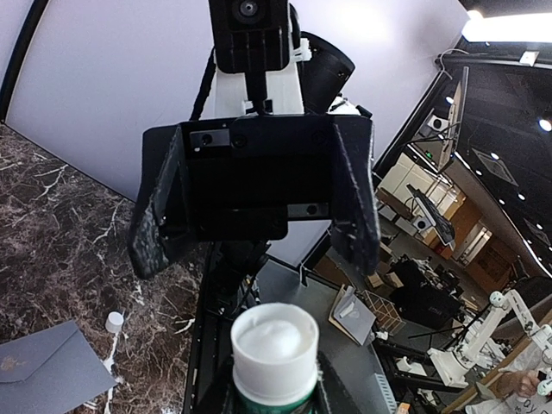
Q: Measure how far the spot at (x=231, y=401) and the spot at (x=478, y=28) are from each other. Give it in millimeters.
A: 720 mm
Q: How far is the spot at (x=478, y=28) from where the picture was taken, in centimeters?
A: 43 cm
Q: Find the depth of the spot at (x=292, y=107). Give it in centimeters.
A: 20 cm
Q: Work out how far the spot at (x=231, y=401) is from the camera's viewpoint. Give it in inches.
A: 3 in
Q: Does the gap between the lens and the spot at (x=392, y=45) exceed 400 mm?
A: yes
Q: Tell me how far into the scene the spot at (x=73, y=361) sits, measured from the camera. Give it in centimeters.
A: 28 cm
